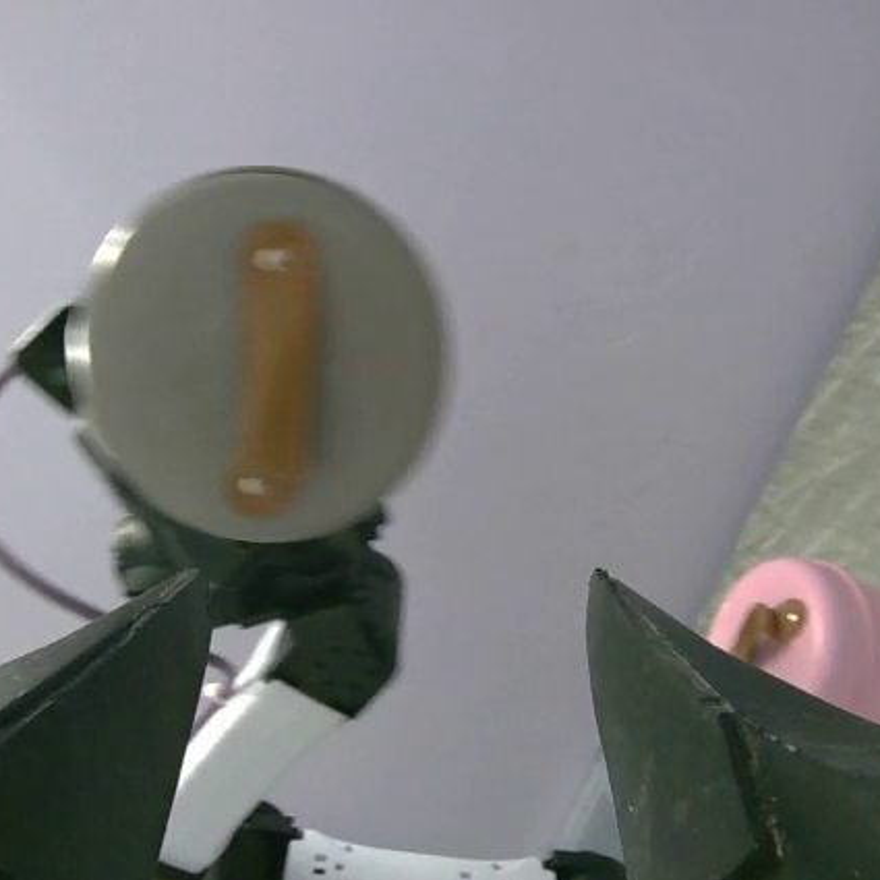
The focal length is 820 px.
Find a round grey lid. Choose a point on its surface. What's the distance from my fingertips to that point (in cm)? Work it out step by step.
Where the fingertips would meet: at (393, 593), depth: about 14.9 cm
Round grey lid: at (166, 373), depth: about 22.5 cm
Ahead = object depth - fingertip depth = 22.5 - 14.9 = 7.6 cm
Right of the fingertips: about -6.6 cm
Down from the fingertips: about -5.1 cm
Distance = sqrt(ahead^2 + right^2 + down^2) = sqrt(7.6^2 + (-6.6)^2 + (-5.1)^2) = 11.3 cm
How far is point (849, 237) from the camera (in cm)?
72.8
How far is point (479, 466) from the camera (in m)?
0.787
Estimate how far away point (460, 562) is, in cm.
81.8
